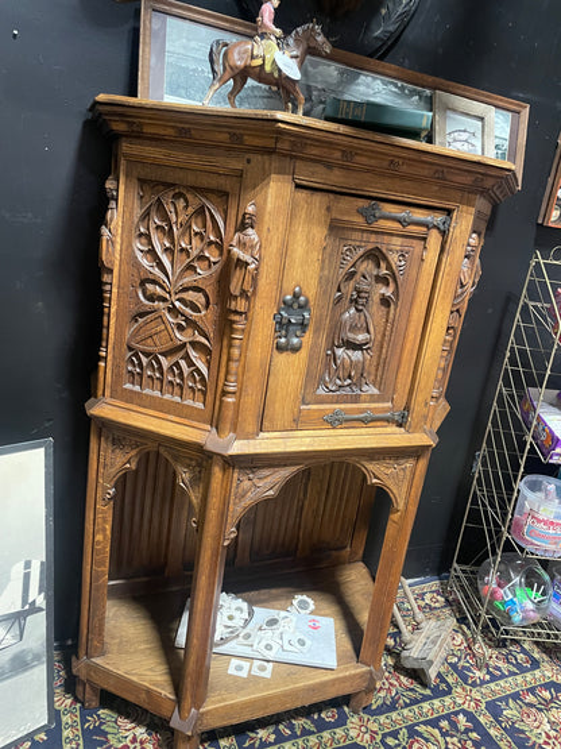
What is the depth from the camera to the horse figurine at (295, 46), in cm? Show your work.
Edges: (208, 52), (330, 52)
Physical size across the line of sight ≈ 28.5 cm
Size in pixels = 330 − 208 = 122 px
Focal length ≈ 570 px
Distance = focal length × physical size / size in pixels = 570 × 28.5 / 122 = 133.2 cm
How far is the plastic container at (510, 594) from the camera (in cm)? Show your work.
Edges: (477, 589), (552, 589)
Physical size across the line of sight ≈ 29.9 cm
Size in pixels = 552 − 477 = 75 px
Distance = focal length × physical size / size in pixels = 570 × 29.9 / 75 = 227.2 cm
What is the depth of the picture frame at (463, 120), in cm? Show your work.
Edges: (434, 92), (493, 157)
Physical size across the line of sight ≈ 27.5 cm
Size in pixels = √((493 − 434)² + (157 − 92)²) = 88 px
Distance = focal length × physical size / size in pixels = 570 × 27.5 / 88 = 178.1 cm
